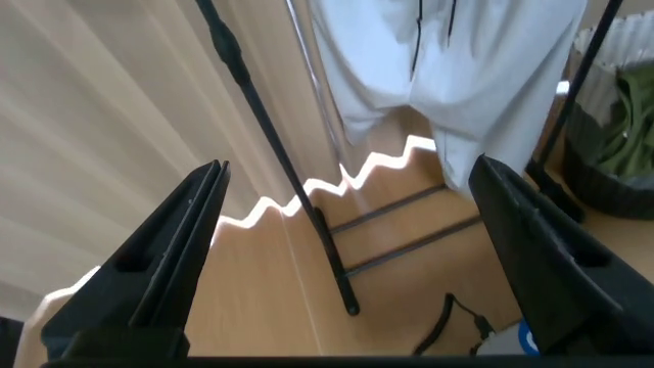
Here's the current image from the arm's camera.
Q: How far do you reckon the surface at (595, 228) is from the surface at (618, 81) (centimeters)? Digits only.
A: 46.3
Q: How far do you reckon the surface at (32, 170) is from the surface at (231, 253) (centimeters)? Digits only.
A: 62.3
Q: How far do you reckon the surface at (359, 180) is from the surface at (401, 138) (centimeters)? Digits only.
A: 21.6
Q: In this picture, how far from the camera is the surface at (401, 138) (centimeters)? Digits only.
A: 118.2
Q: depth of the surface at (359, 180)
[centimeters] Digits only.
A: 124.9
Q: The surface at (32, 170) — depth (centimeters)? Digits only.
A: 79.5
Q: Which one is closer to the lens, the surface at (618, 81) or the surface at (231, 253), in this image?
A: surface at (618, 81)
